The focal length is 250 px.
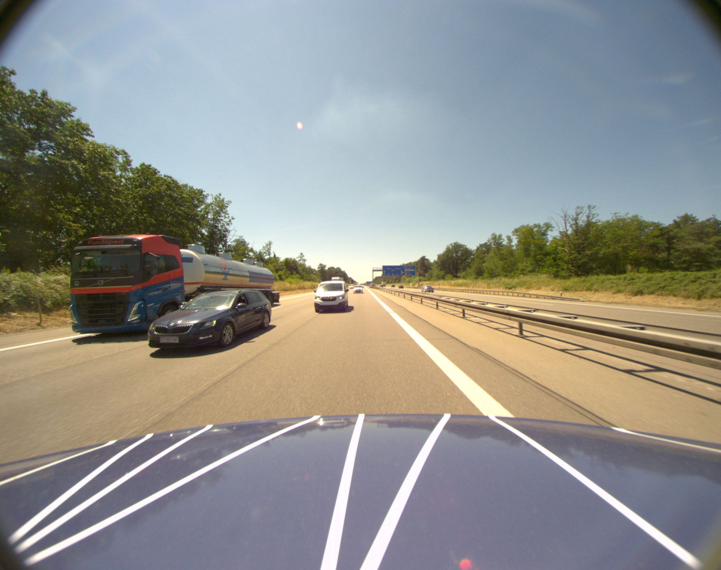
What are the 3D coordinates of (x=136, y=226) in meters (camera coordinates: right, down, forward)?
(-27.27, -7.39, 30.66)

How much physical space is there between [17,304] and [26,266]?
698 inches

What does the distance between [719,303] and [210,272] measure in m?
32.1

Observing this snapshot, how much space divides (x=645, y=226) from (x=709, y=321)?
6063 cm

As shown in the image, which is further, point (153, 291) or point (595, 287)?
point (595, 287)

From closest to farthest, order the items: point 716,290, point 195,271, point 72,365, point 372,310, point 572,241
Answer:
point 72,365
point 195,271
point 372,310
point 716,290
point 572,241

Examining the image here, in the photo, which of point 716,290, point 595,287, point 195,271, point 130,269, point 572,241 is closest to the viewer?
point 130,269

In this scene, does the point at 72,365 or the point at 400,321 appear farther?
the point at 400,321

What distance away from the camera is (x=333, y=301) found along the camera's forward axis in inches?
548

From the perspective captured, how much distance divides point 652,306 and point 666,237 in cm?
5096

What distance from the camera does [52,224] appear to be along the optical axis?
23893 mm

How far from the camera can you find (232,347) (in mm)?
6778

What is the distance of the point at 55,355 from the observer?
22.4ft

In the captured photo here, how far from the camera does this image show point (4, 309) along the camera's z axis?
11354 millimetres

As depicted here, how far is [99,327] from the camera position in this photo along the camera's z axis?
8631 mm

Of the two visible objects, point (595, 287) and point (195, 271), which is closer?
point (195, 271)

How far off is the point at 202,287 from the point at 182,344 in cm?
737

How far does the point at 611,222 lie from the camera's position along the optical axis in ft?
165

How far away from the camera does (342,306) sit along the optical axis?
14092mm

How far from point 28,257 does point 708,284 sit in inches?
2055

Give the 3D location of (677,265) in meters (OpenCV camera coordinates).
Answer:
(60.85, -4.27, 48.77)

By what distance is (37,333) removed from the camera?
10.7 m

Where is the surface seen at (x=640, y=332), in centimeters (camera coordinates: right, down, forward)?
(940, 150, 853)
